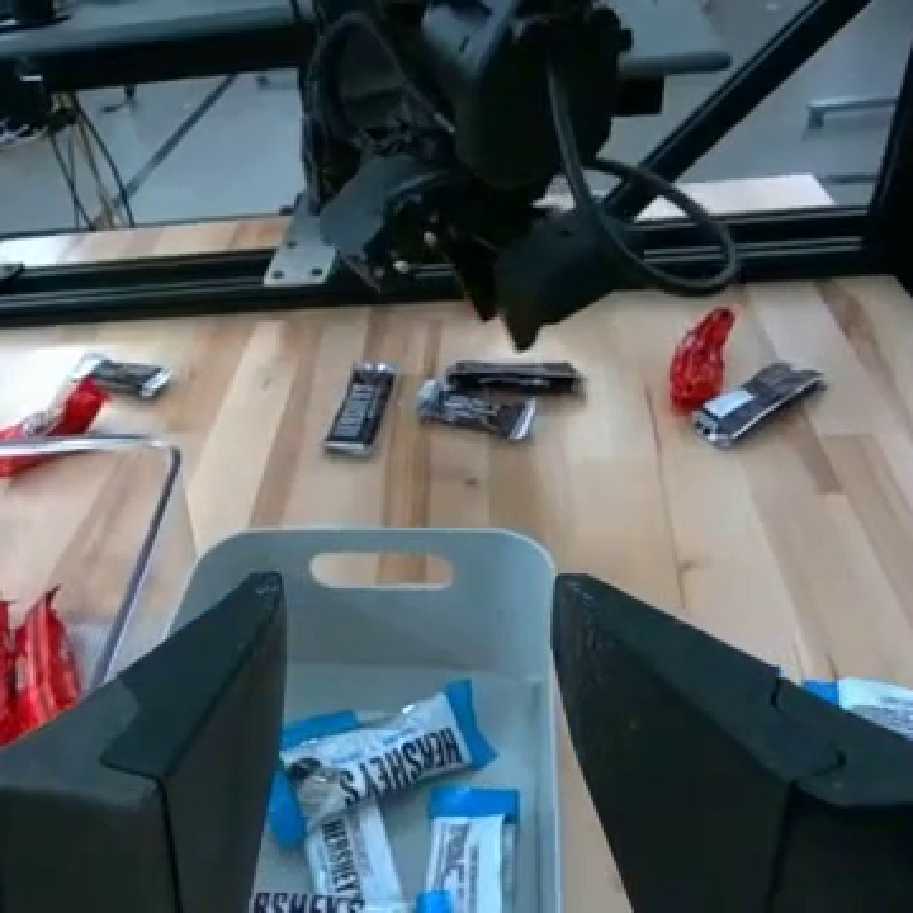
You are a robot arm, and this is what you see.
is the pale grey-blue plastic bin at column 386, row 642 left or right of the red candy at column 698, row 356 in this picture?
left
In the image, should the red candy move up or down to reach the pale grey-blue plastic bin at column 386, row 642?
down
